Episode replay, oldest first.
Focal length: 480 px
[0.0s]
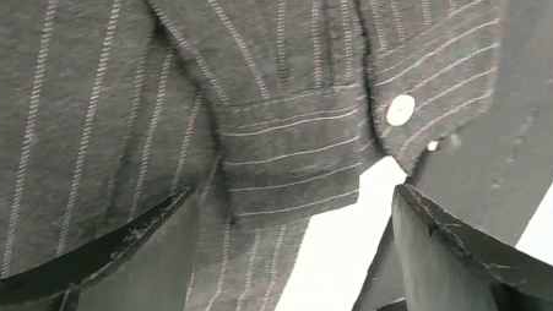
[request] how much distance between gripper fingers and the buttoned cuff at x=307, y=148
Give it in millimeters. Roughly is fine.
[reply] Looks like 15 millimeters.
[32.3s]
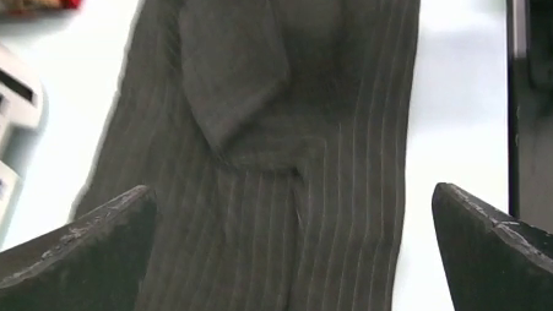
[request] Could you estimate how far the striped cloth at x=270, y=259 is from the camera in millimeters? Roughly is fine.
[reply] Around 369 millimeters.
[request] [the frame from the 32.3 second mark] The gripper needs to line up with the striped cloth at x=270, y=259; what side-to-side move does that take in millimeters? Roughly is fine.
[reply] Close to 20 millimeters left.
